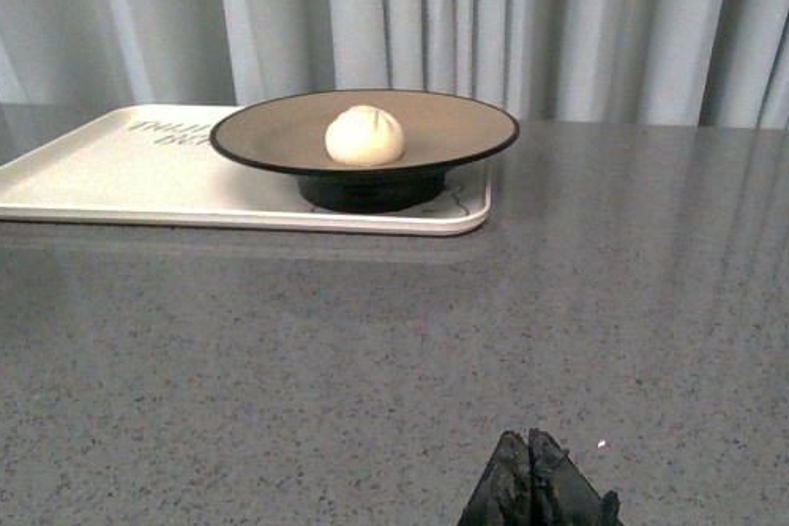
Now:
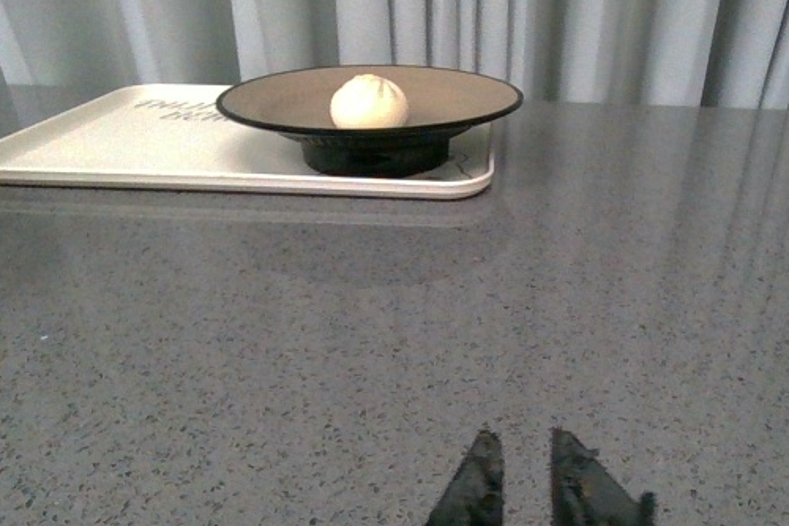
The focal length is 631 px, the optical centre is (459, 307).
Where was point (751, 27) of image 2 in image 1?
[749, 48]
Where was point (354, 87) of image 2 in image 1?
[349, 120]
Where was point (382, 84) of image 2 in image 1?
[377, 116]
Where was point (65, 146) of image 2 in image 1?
[58, 178]
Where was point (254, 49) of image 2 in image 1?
[249, 67]
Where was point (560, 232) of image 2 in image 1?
[557, 273]
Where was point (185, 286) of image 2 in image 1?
[179, 337]
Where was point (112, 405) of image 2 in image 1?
[105, 475]
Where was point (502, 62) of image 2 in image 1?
[499, 82]
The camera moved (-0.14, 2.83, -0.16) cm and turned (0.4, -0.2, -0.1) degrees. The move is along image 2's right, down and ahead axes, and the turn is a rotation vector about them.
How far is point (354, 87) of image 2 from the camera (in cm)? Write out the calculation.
Same point in image 1: (349, 120)
Lens distortion: small
Without the rotation = (349, 120) rotated by (-0.4, 0.2, 0.1) degrees = (352, 125)
Parallax in y = 125 − 87 = 38 px
Pixels from centre = 125 − 307 = -182 px
Depth = (focal length × move down − pixels from centre × move ahead) / parallax = (631 × 2.83 − (-182) × (-0.16)) / 38 = (1785.73 − 29.12) / 38 = 1756.61 / 38 = 46.2 cm
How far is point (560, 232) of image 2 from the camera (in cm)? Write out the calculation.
Same point in image 1: (557, 273)
Lens distortion: small
Without the rotation = (557, 273) rotated by (-0.4, 0.2, 0.1) degrees = (559, 278)
Parallax in y = 278 − 232 = 46 px
Pixels from centre = 278 − 307 = -29 px
Depth = (focal length × move down − pixels from centre × move ahead) / parallax = (631 × 2.83 − (-29) × (-0.16)) / 46 = (1785.73 − 4.64) / 46 = 1781.09 / 46 = 38.7 cm
